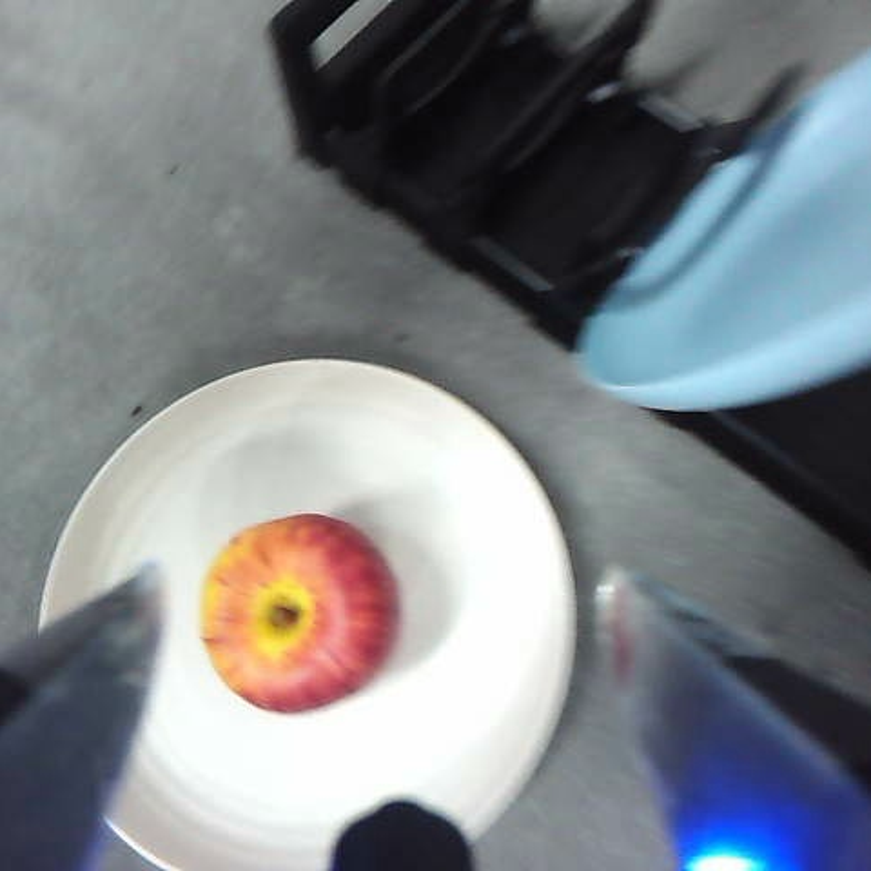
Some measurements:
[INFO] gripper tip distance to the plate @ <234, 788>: 21.0 centimetres
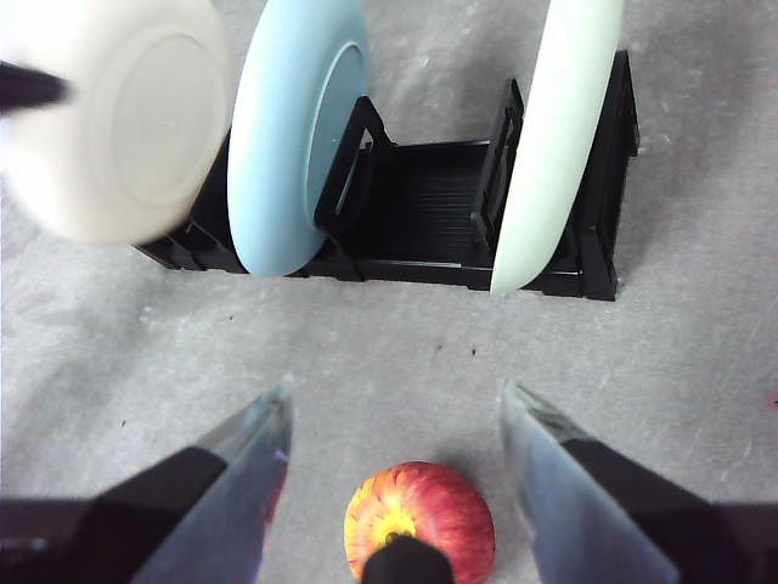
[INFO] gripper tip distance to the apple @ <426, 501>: 14.0 centimetres
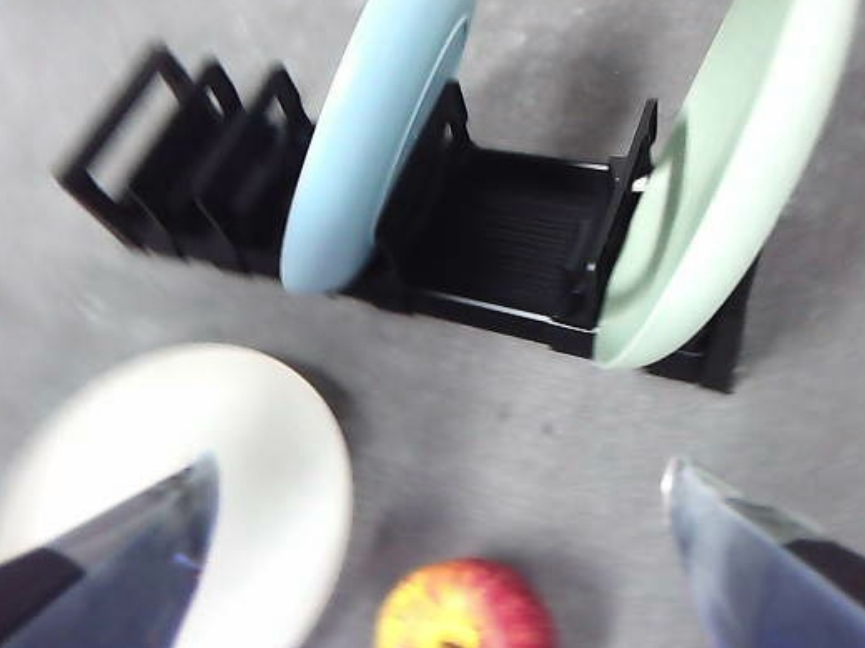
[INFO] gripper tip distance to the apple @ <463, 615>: 17.1 centimetres
